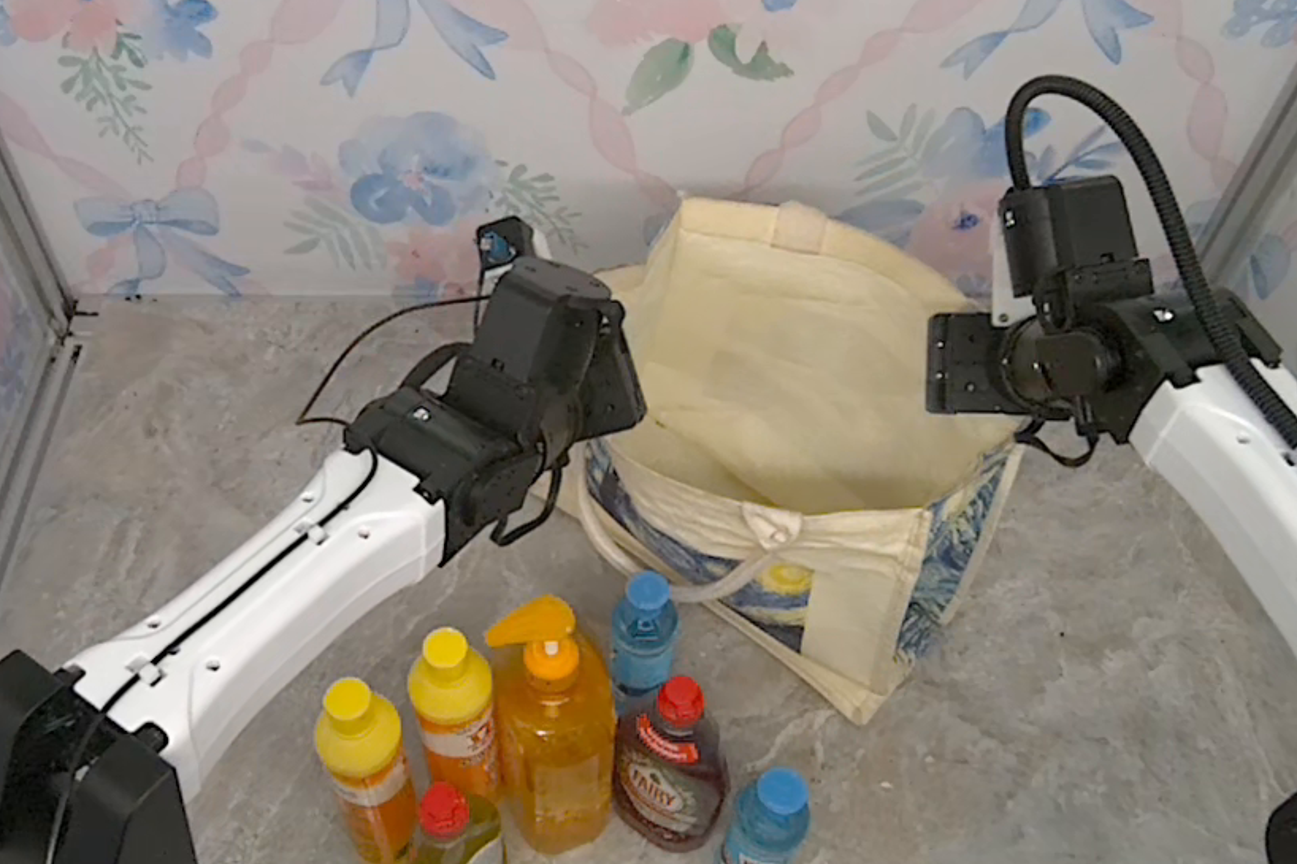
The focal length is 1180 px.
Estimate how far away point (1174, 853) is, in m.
0.882
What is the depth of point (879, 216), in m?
1.180
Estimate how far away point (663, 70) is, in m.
1.067
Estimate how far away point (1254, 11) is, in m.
1.018
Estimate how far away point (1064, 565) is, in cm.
104.4
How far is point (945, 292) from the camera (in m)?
0.885
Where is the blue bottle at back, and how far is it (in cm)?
(644, 634), 85.9 cm
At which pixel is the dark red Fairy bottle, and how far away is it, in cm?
(671, 780), 80.3 cm
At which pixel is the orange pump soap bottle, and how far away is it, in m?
(557, 712), 0.791 m
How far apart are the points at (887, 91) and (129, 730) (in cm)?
88.3
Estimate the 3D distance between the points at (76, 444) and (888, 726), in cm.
77.7
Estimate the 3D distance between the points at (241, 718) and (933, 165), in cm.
89.6
